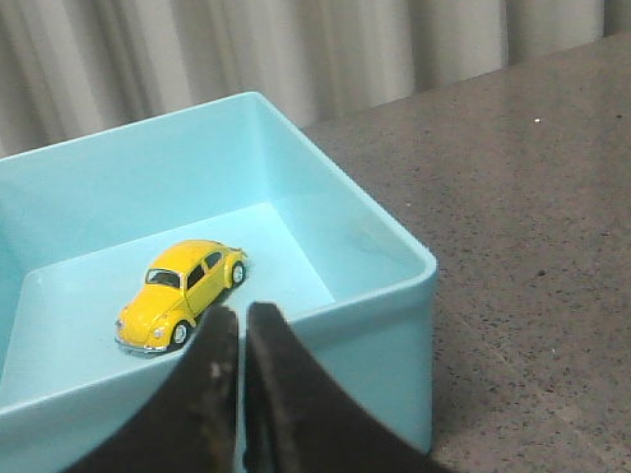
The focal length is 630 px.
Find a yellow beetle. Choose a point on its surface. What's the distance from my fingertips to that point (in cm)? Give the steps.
Where the fingertips would meet: at (234, 380), depth ≈ 11.6 cm
Yellow beetle: at (194, 270), depth ≈ 40.8 cm
Forward = object depth - fingertip depth = 40.8 - 11.6 = 29.2 cm
Right of the fingertips ≈ -2.7 cm
Down from the fingertips ≈ 1.2 cm
Distance = √(forward² + right² + down²) = √(29.2² + (-2.7)² + 1.2²) = 29.3 cm
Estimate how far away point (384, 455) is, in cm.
6.4
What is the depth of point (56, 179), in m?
0.513
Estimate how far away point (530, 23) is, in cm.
74.6
